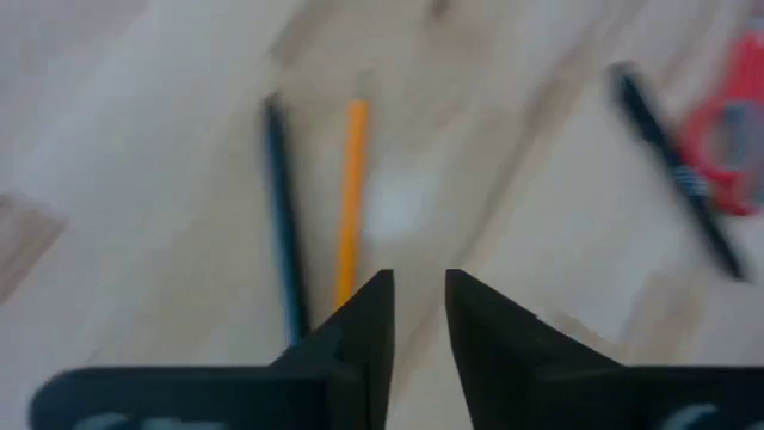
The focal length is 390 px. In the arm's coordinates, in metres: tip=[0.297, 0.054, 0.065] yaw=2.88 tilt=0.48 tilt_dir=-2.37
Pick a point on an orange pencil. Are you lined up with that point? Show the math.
Orange pencil: at (352, 179)
Where the gripper would land: (372, 271)
Offset right in the picture ≈ -0.009 m
Offset up in the picture ≈ 0.039 m
Picture right, in the arm's axes = (cos(yaw), sin(yaw)) = (cos(2.88), sin(2.88)) = (-0.966, 0.259)
Picture up, in the arm's axes = (-sin(yaw), cos(yaw)) = (-0.259, -0.966)
Move = offset right × picture right + offset up × picture up = -0.009 × (-0.966, 0.259) + 0.039 × (-0.259, -0.966) = (-0.001, -0.040) m
Target = tip + move = (0.297, 0.054) + (-0.001, -0.040) = (0.296, 0.014) m
Distance to move = √((-0.001)² + (-0.040)²) = 0.040 m
Lined up (within 0.02 m)? 0.040 ≥ 0.02, so no
